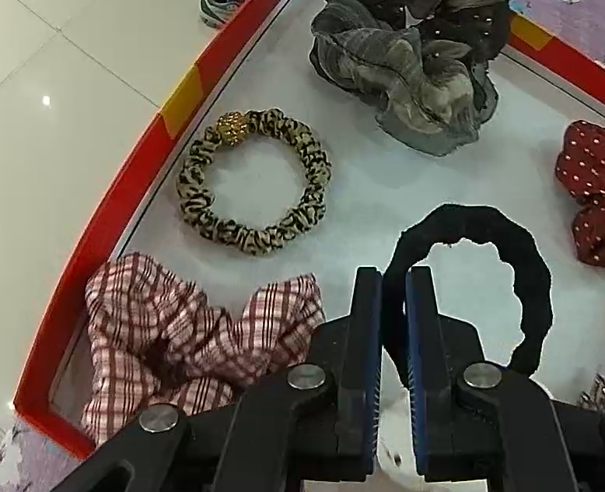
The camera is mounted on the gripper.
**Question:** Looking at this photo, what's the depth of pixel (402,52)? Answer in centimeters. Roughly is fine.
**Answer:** Looks like 16 cm.

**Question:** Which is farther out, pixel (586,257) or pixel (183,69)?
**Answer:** Pixel (183,69), it's more distant.

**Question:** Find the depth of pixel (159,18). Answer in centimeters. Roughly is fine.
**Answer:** The depth is 114 cm.

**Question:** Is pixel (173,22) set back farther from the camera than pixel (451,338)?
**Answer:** yep

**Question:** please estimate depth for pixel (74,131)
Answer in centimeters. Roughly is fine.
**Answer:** 102 cm, roughly.

